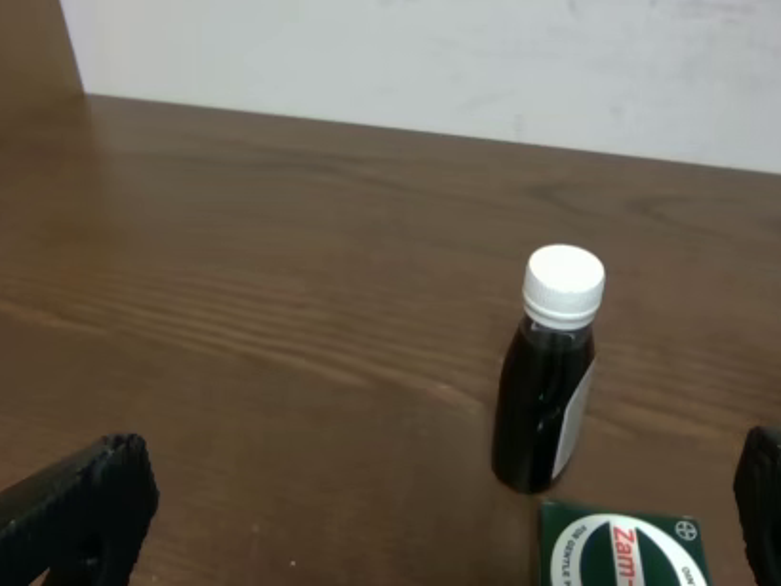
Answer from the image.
Would turning the camera to the right make the dark bottle @ (x=551, y=354) drift toward the edge of the frame? -> no
Which border of the frame, right or left, lies nearest the green Zam-Buk box @ (x=602, y=548)? -> right
